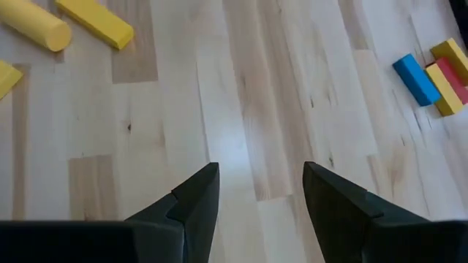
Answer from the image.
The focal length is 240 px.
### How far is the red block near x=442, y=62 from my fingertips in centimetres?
Around 40.0 centimeters

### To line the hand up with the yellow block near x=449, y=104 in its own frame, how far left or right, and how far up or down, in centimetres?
28.9 centimeters right, 2.4 centimeters down

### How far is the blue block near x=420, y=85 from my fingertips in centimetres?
Around 34.0 centimeters

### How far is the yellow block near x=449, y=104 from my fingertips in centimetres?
Around 37.2 centimeters

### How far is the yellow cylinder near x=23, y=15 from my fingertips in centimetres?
Around 26.1 centimeters

